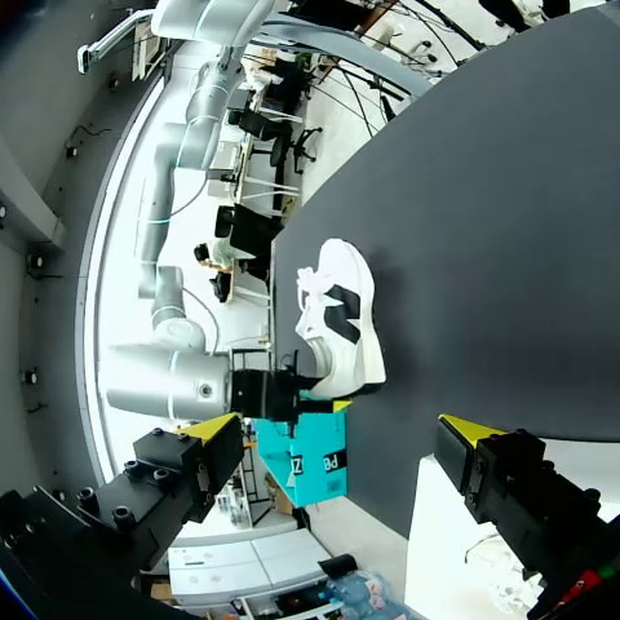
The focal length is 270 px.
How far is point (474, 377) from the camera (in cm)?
37.6
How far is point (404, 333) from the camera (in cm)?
51.6
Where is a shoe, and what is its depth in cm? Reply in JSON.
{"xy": [335, 326], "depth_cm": 42.6}
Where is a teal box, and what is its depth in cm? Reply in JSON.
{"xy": [306, 464], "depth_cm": 62.2}
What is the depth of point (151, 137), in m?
2.756
